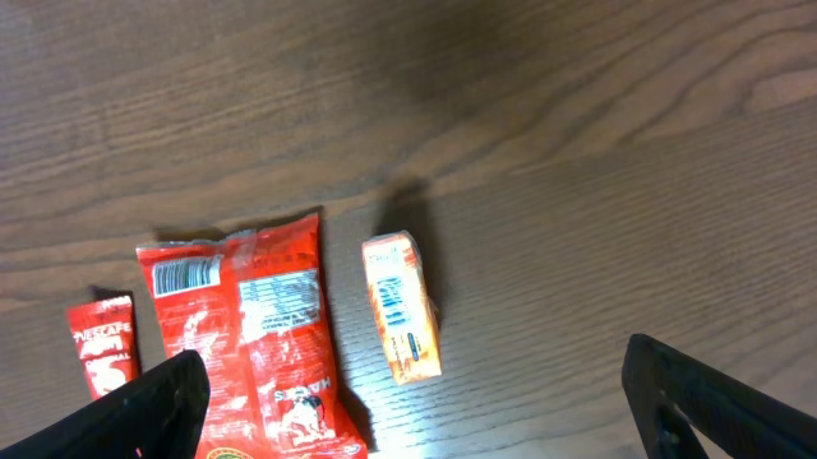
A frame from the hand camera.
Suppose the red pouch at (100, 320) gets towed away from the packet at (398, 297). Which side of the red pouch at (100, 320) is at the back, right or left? Right
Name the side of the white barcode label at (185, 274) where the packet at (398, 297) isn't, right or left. Left
